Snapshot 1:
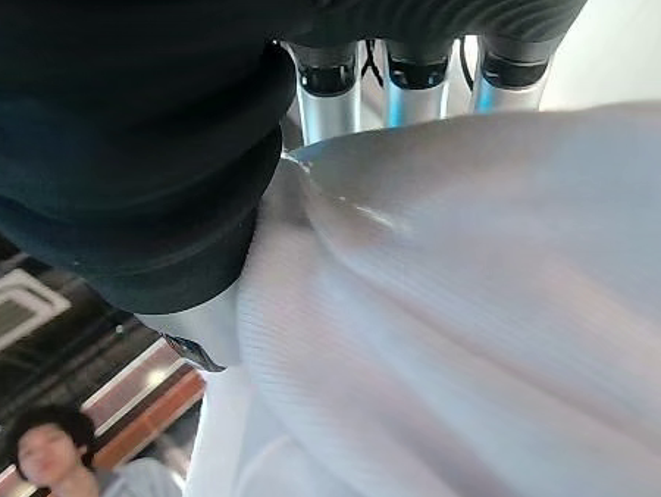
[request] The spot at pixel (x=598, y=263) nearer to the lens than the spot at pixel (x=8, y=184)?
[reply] no
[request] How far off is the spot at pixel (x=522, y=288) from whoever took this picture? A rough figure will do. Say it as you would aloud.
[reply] three inches
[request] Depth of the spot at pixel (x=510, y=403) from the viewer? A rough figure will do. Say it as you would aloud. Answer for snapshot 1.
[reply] three inches
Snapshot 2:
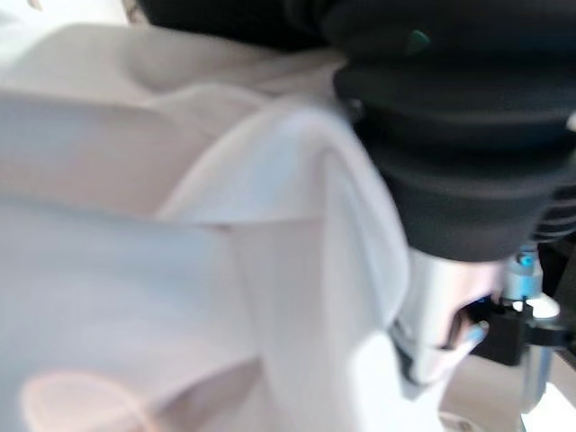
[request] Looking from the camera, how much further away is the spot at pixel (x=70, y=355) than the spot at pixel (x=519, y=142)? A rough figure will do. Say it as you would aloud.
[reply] one inch
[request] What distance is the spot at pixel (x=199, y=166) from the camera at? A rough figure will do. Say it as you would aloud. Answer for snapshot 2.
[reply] three inches
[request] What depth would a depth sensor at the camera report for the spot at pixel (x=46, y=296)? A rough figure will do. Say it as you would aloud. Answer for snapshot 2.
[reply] four inches
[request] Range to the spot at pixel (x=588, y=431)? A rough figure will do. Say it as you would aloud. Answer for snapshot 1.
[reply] three inches
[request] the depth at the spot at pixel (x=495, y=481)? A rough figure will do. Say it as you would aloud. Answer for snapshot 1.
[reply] three inches
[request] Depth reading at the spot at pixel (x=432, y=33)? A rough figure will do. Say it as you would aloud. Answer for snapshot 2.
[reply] two inches
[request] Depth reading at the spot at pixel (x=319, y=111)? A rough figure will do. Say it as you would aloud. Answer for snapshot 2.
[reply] three inches
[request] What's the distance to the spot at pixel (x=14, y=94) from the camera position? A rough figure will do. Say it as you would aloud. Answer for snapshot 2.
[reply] three inches
